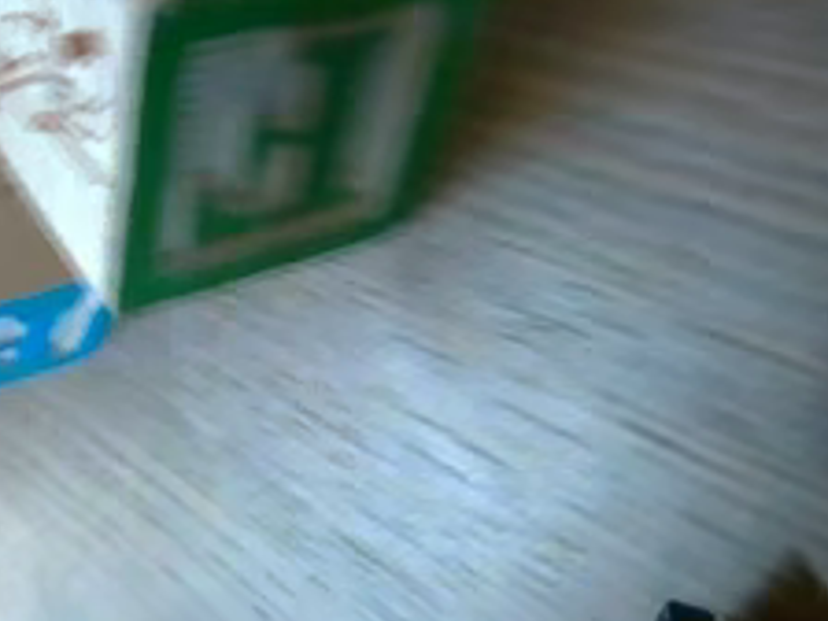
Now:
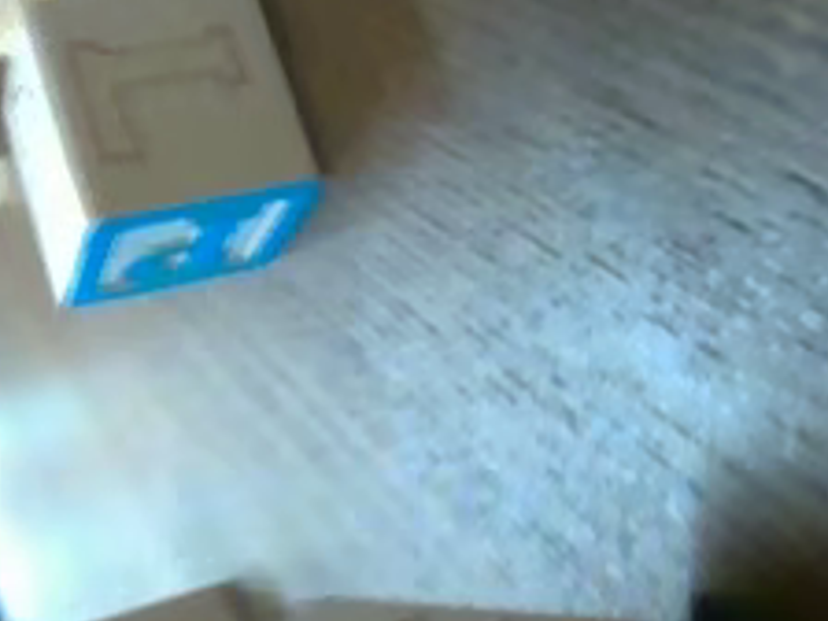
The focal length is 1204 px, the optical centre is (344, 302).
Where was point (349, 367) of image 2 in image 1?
[173, 432]
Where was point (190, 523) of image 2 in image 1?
[44, 612]
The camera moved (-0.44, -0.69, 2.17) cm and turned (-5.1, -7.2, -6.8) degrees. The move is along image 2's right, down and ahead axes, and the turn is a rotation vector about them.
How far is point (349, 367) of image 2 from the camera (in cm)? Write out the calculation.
Match in image 1: (173, 432)
Lens distortion: small
Corrected for the turn = (173, 432) rotated by (5.1, 7.2, 6.8) degrees = (318, 312)
Shift in y = 312 - 367 = -55 px
Pixels from centre = 312 - 302 = 10 px
Depth = (focal length × move down - pixels from centre × move ahead) / shift = (1204 × (-0.69) - 10 × 2.17) / (-55) = (-830.76 - 21.7) / (-55) = -852.46 / (-55) = 15.5 cm
